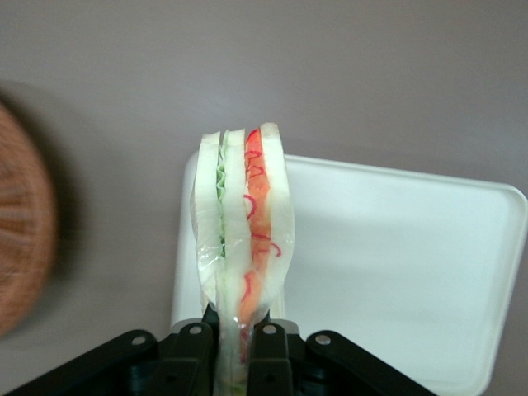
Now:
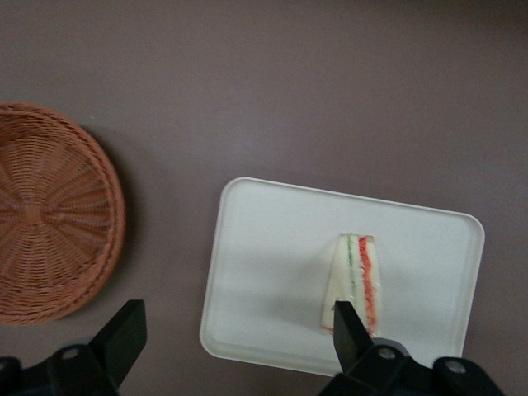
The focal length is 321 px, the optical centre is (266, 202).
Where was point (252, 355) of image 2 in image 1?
hidden
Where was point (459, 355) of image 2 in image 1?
[490, 354]
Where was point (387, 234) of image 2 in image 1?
[406, 215]
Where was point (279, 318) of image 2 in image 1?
hidden
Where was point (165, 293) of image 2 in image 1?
[124, 301]
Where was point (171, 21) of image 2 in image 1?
out of view
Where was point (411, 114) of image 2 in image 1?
[440, 53]
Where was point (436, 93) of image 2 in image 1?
[475, 22]
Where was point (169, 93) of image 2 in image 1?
[105, 29]
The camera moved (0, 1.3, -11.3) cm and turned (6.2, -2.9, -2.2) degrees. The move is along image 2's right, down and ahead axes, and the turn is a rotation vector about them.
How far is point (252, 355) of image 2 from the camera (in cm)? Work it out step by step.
Same point in image 1: hidden, so can't triangulate
Depth: about 46.6 cm
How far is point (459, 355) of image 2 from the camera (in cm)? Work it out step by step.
Same point in image 1: (490, 354)
Lens distortion: small
With the camera's turn undone = (490, 354) rotated by (-6.2, 2.9, 2.2) degrees = (523, 416)
Parallax in x = 523 - 459 = 64 px
Pixels from centre = 523 - 266 = 257 px
Depth = (focal length * move right - pixels from centre * move ahead) / parallax = (321 * 0 - 257 * (-11.3)) / 64 = (0 - (-2904.1)) / 64 = 2904.1 / 64 = 45.4 cm
